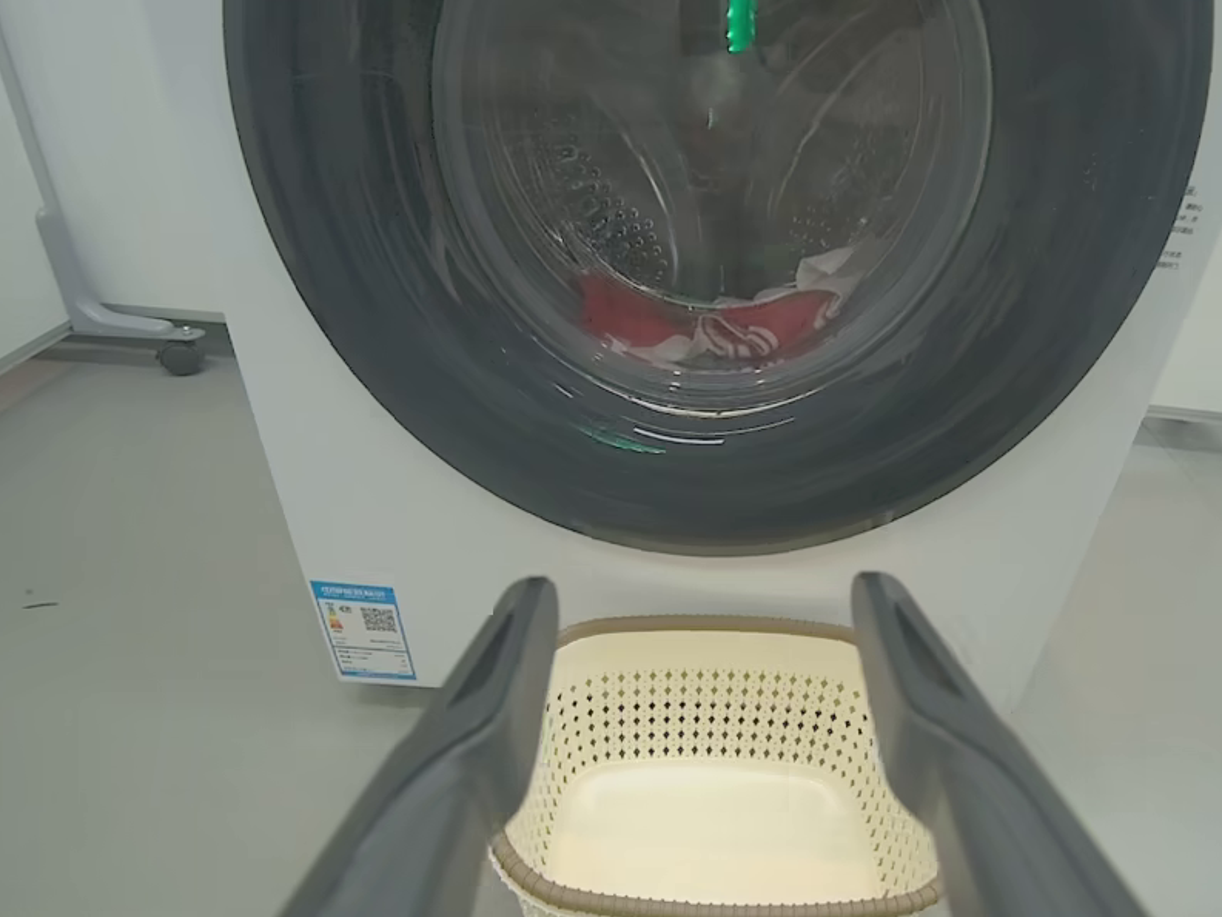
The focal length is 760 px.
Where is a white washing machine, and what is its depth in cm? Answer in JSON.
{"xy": [700, 214], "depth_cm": 45.5}
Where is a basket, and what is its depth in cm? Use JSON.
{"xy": [714, 854], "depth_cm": 51.4}
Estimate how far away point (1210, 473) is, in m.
1.089
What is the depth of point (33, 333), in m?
0.888
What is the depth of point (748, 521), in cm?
46.8
